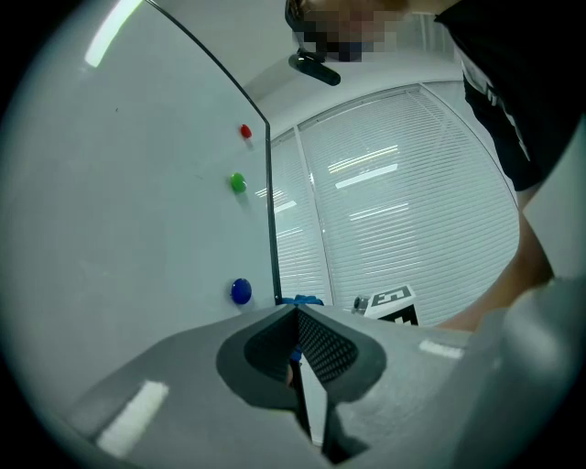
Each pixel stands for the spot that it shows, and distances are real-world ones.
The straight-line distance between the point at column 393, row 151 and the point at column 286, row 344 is 93.5 cm.
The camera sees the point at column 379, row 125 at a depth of 65.6 cm.
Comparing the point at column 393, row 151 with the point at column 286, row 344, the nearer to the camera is the point at column 286, row 344.
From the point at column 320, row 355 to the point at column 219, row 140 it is 29.1 cm.
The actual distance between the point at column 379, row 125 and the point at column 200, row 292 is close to 111.8 cm.
